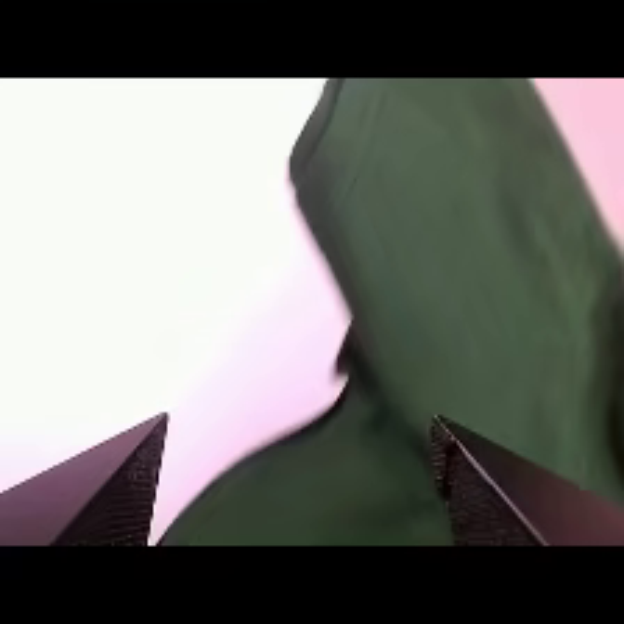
sensor-to-surface at (589, 182) distance: 34.7 centimetres
distance camera to the surface at (291, 98): 26.3 centimetres
the surface at (424, 215) depth (from camera): 30.4 centimetres
more distant of the surface at (522, 171) / the surface at (182, 271): the surface at (522, 171)
the surface at (589, 182) → the surface at (522, 171) length: 4.8 centimetres
depth at the surface at (79, 190): 23.6 centimetres
the surface at (71, 405) camera depth: 25.5 centimetres
